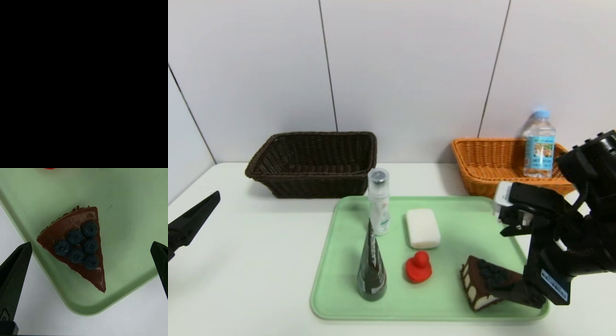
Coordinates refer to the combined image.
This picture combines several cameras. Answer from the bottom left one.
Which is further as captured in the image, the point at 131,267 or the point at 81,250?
the point at 131,267

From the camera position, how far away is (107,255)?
206mm

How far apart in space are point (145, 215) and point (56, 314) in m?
0.174

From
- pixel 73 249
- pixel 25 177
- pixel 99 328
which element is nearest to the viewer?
pixel 73 249

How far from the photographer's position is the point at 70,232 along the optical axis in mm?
157

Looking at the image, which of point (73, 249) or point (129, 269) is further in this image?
point (129, 269)

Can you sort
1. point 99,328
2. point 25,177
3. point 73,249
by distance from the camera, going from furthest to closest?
point 99,328 > point 25,177 > point 73,249

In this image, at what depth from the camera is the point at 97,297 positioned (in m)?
0.207

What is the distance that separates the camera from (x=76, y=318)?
0.670 feet

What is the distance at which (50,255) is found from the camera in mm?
193

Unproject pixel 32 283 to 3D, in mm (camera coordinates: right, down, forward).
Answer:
(-64, 40, 192)

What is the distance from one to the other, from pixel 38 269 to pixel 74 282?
0.157 feet

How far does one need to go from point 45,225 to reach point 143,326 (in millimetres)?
193

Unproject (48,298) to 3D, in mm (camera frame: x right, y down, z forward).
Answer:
(-45, 59, 197)

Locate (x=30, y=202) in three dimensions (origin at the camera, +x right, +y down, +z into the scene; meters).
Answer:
(-0.063, -0.059, 0.185)

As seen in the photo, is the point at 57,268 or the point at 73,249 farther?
the point at 57,268

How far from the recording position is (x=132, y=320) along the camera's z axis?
0.718ft

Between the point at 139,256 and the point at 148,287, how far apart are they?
47 mm

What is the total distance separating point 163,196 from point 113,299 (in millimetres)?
153

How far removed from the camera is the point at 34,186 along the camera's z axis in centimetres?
18.4

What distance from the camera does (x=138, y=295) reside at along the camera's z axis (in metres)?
0.218

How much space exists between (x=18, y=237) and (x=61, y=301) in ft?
0.313

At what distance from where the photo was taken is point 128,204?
207 millimetres
